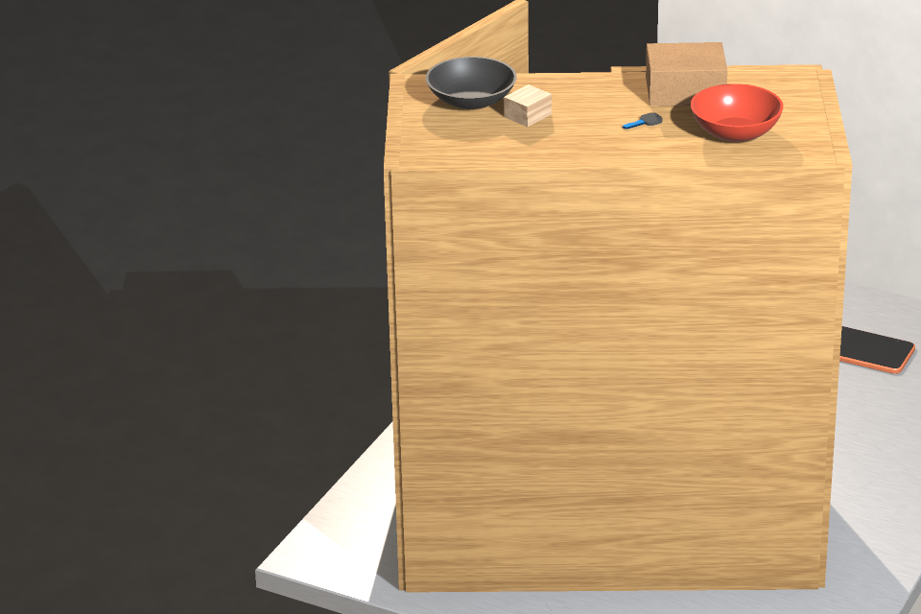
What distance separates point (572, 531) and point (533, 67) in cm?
311.8

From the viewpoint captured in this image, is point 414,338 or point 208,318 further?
point 208,318

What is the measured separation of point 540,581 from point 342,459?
171.3 cm

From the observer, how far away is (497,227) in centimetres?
299.2

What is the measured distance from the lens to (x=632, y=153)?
9.776 ft

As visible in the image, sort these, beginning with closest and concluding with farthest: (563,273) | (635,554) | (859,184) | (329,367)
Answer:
(563,273) → (635,554) → (859,184) → (329,367)

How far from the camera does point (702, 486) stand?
124.83 inches

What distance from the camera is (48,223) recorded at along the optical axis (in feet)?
18.583

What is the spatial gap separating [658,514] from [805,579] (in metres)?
0.198

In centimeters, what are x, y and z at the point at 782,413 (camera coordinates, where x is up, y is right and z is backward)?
(-11.9, 36.3, -311.6)

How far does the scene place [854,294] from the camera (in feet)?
12.483

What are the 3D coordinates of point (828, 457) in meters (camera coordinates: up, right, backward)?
(-0.171, 0.419, -3.151)

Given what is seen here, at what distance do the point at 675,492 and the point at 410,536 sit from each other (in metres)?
0.313

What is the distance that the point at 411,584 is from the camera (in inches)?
127.96

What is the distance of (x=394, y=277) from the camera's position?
3.031 metres

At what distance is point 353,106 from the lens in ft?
19.940

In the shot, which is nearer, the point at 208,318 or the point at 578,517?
the point at 578,517
